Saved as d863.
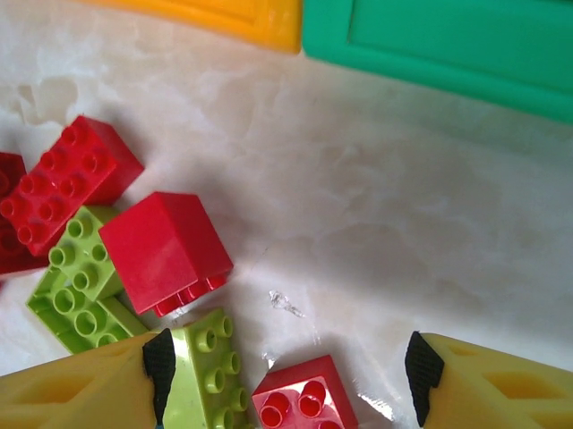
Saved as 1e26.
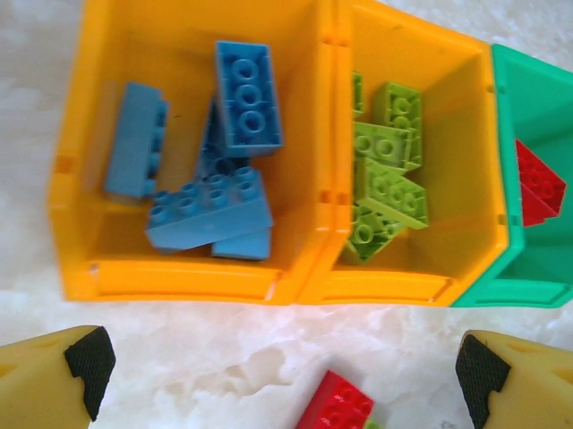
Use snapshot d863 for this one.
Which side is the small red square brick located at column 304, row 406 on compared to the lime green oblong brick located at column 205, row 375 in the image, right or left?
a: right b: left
a: right
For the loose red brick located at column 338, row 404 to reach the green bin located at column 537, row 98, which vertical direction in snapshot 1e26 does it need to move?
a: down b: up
b: up
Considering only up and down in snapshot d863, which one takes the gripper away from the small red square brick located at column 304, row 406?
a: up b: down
a: up
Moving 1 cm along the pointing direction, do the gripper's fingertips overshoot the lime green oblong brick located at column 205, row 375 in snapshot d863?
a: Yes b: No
b: No
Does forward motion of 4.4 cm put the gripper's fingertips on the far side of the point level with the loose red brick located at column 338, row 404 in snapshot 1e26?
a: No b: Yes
a: No
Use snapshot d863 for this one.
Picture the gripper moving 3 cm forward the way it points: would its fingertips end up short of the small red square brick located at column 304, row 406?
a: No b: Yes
a: No
